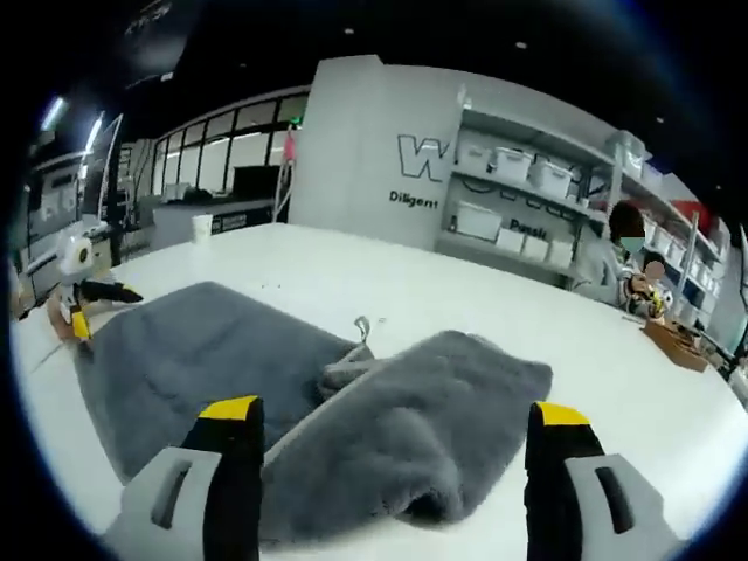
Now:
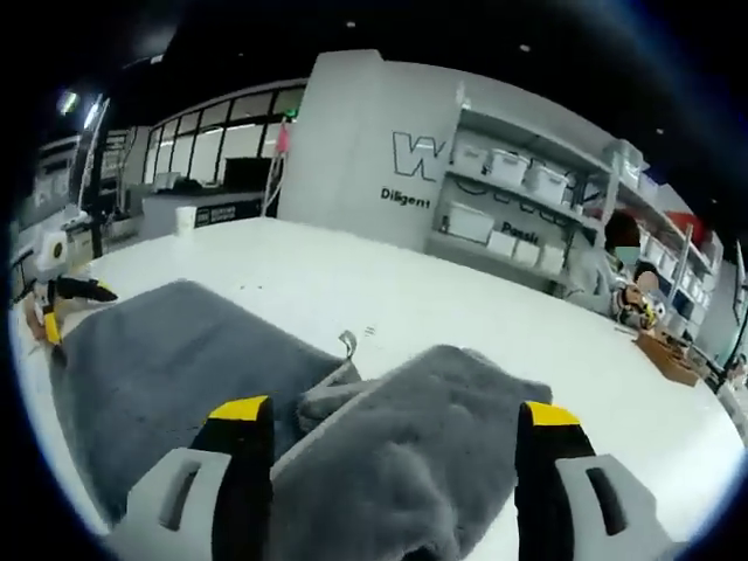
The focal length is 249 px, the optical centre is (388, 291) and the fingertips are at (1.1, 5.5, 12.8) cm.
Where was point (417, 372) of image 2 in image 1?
[424, 353]
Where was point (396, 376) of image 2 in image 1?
[405, 356]
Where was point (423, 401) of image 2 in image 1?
[429, 376]
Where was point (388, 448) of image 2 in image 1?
[396, 411]
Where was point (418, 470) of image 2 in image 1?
[424, 430]
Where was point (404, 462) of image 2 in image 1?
[410, 423]
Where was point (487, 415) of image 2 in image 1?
[490, 390]
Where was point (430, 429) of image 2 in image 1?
[435, 399]
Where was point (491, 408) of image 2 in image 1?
[494, 384]
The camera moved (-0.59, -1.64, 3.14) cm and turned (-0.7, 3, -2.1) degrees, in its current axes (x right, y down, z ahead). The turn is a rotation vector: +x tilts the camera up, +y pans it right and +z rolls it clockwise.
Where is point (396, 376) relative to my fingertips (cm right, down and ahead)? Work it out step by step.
Same point in image 1: (405, 356)
Lens distortion: too large to triangulate
Depth by eye ~ 24.2 cm
Right of the camera ~ 0.8 cm
Down from the camera ~ 8.7 cm
From the fingertips = (right, down, depth) - fingertips = (0.8, 8.7, 24.2) - (1.1, 5.5, 12.8) = (-0.3, 3.2, 11.4) cm
If I closed now, would that point be between the fingertips? no
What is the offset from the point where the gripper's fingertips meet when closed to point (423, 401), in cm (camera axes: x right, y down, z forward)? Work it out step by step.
Same point in image 1: (429, 376)
Lens distortion: too large to triangulate
Depth by eye ~ 20.7 cm
Right of the camera ~ 3.2 cm
Down from the camera ~ 9.9 cm
From the fingertips = (right, down, depth) - fingertips = (3.2, 9.9, 20.7) - (1.1, 5.5, 12.8) = (2.1, 4.4, 7.9) cm
If I closed now, would that point be between the fingertips? no
